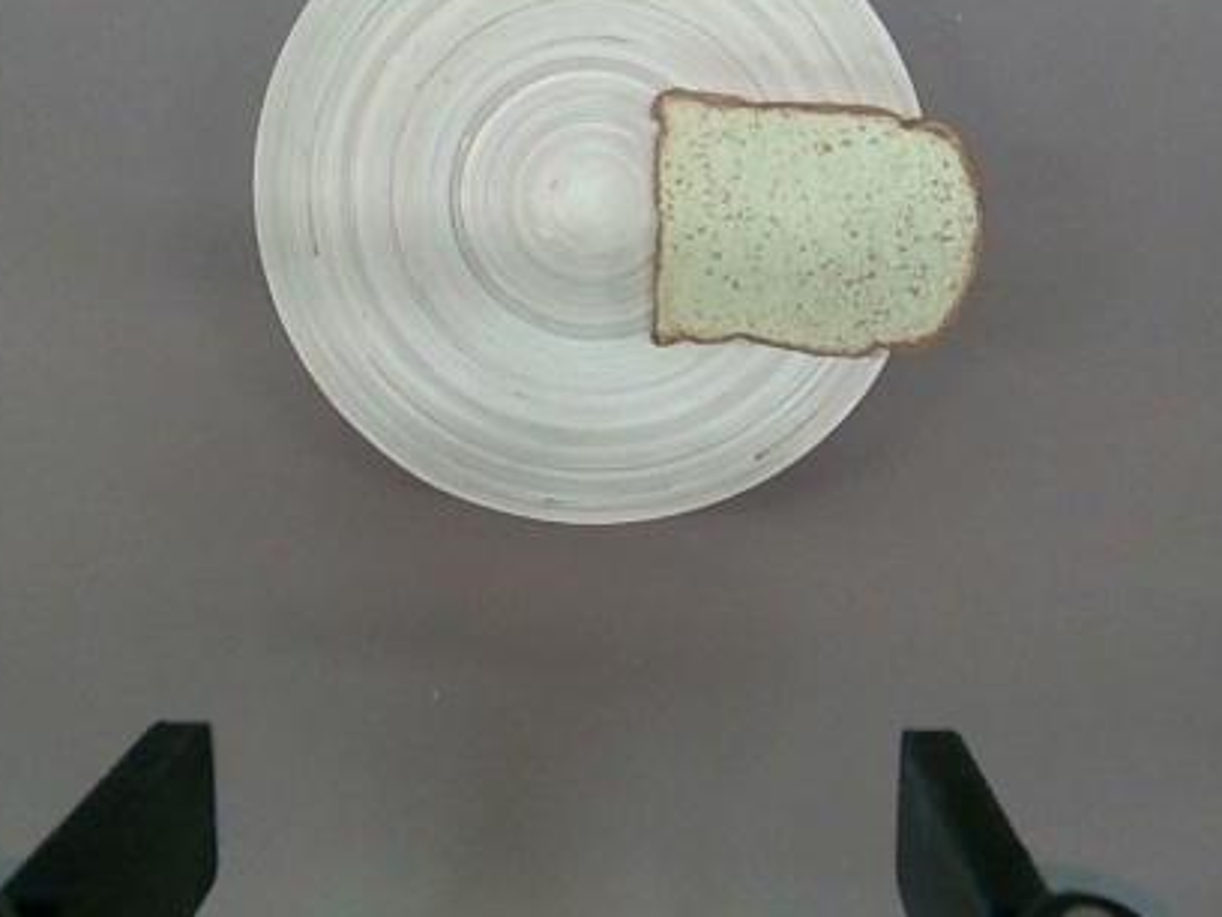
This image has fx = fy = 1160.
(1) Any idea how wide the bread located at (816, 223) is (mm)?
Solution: The bread located at (816, 223): about 138 millimeters.
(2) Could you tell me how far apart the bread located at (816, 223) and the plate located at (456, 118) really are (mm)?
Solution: ~170 millimeters
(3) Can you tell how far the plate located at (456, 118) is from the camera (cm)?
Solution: About 53.3 centimeters.
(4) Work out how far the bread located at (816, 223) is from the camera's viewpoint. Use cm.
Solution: Looks like 50.8 centimeters.
